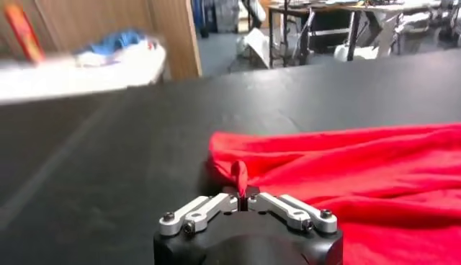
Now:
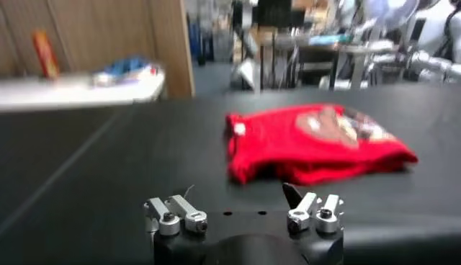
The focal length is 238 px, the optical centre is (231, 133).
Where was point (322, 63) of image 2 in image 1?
[336, 28]
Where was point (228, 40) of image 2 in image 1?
[232, 6]
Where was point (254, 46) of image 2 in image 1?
[262, 12]
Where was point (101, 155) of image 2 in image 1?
[75, 178]
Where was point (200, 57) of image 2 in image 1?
[203, 28]
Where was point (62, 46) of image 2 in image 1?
[44, 21]
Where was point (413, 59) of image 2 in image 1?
[458, 15]
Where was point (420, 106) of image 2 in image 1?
out of view
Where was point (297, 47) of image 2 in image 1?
[312, 9]
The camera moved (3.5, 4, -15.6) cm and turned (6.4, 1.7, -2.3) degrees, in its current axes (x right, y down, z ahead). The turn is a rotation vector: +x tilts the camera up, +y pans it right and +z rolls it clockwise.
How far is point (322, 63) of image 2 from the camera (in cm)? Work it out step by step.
Same point in image 1: (336, 28)
Lens distortion: small
Without the rotation = (336, 28) rotated by (-6.4, -1.7, 2.3) degrees = (327, 63)
Disparity in x = 327 - 322 = 5 px, too small to triangulate
Depth ~ 389.2 cm
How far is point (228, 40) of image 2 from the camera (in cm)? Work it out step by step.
Same point in image 1: (232, 6)
Lens distortion: small
Without the rotation = (232, 6) rotated by (-6.4, -1.7, 2.3) degrees = (229, 38)
Disparity in y = 38 - 40 = -2 px, too small to triangulate
Depth ~ 598.0 cm
